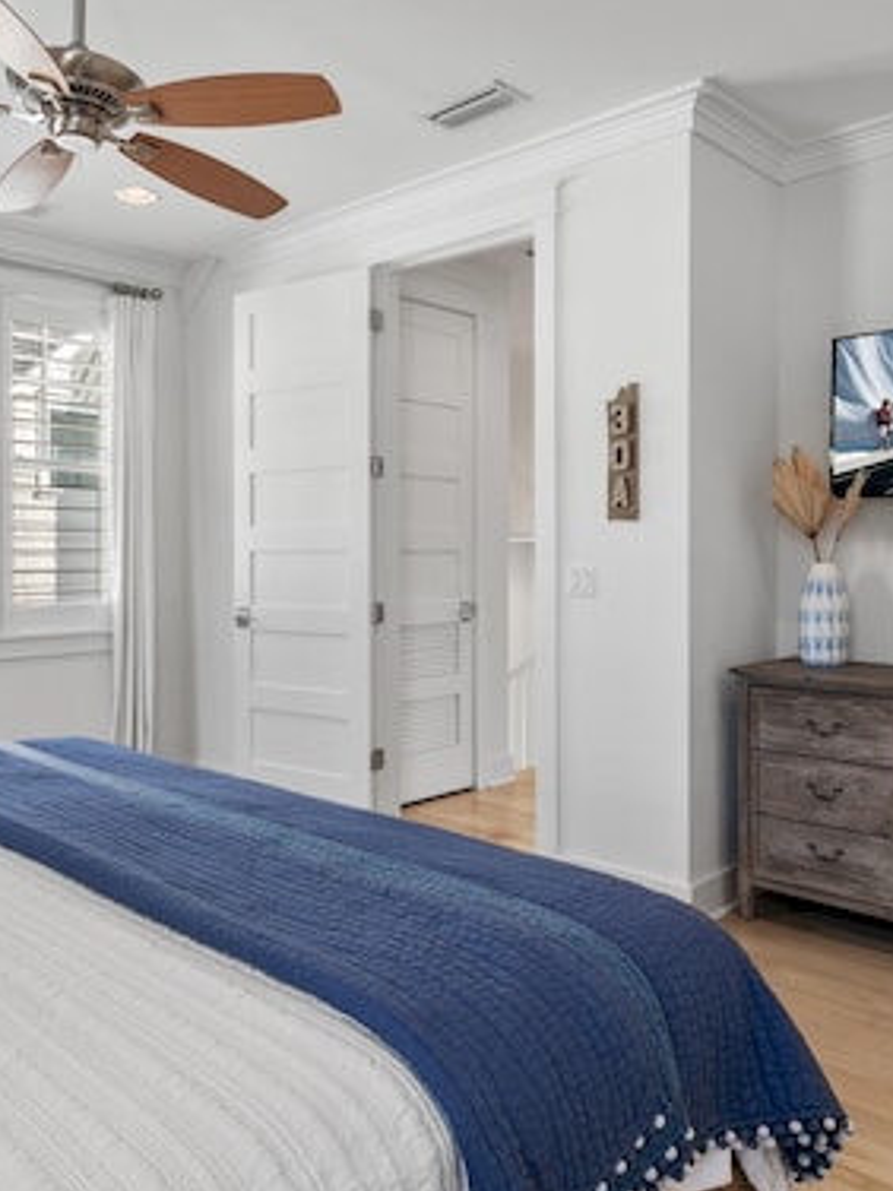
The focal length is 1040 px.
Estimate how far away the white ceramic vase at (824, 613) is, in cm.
340.6
